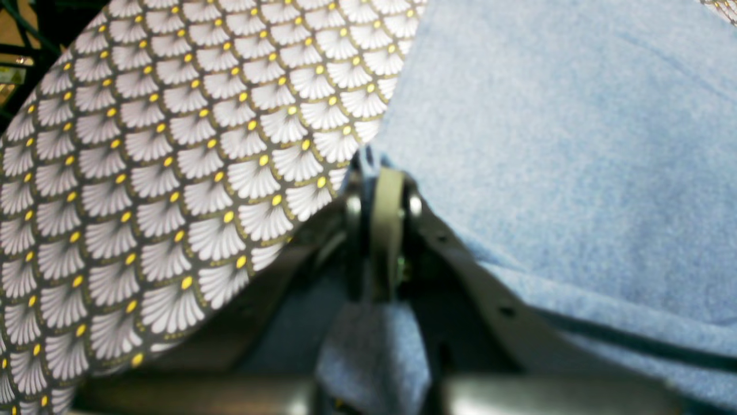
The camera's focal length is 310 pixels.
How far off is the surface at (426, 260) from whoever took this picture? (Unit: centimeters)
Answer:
8.7 cm
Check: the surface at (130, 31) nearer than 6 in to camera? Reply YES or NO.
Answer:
NO
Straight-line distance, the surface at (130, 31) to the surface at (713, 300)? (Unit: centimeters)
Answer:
41.0 cm
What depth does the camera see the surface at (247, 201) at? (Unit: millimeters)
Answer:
183 mm
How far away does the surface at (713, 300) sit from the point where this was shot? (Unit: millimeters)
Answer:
156 mm
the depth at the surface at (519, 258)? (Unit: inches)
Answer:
6.5 in
